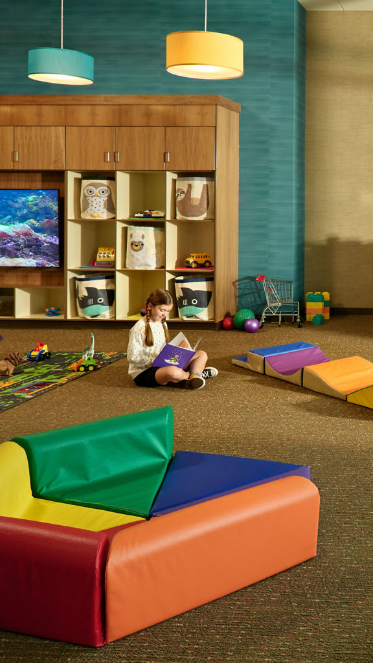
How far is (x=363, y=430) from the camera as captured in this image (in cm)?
386

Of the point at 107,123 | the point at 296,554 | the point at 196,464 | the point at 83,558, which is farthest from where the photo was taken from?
the point at 107,123

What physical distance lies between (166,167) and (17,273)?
233 cm

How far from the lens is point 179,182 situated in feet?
25.4

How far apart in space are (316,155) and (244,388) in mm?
5348

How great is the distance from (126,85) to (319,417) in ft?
19.7

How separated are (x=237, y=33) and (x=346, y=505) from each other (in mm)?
7315

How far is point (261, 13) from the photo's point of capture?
8.41m

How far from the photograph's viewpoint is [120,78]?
28.0 feet

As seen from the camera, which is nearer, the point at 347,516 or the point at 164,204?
the point at 347,516

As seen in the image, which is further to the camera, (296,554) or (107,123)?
(107,123)

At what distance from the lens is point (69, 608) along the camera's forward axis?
1800mm

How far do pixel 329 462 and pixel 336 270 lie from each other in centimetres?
650

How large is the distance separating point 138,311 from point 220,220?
1.62m

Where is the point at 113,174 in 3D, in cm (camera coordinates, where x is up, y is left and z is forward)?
(195, 91, 809)

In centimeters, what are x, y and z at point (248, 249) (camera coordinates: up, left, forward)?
(109, -83, 868)

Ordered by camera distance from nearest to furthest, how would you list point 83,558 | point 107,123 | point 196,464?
point 83,558, point 196,464, point 107,123

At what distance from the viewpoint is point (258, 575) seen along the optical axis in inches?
85.4

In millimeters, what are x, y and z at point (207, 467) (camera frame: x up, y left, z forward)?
(-581, -90, 2771)

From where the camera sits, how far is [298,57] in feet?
28.3

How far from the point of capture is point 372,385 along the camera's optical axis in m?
4.47

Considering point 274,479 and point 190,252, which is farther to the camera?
point 190,252

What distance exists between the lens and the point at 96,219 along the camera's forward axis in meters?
7.78
